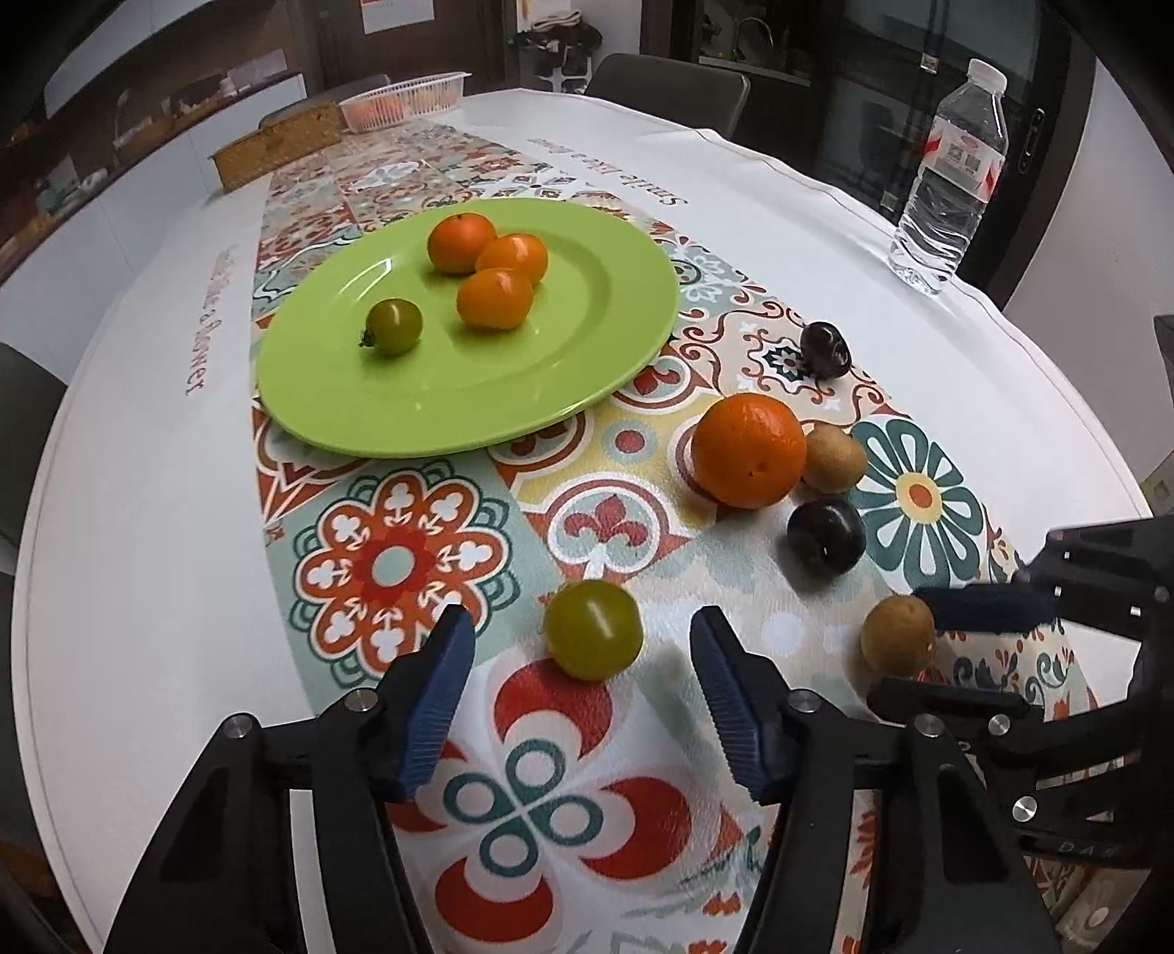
> Determine whether the small round yellow-green tomato is narrower than 0.65 inches.
no
> the small round yellow-green tomato or the slick-looking patterned tile-print tablecloth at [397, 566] nearer to camera
the small round yellow-green tomato
> How far away from the viewer does the lime-green round plate sit? Don't use digits.
seven inches
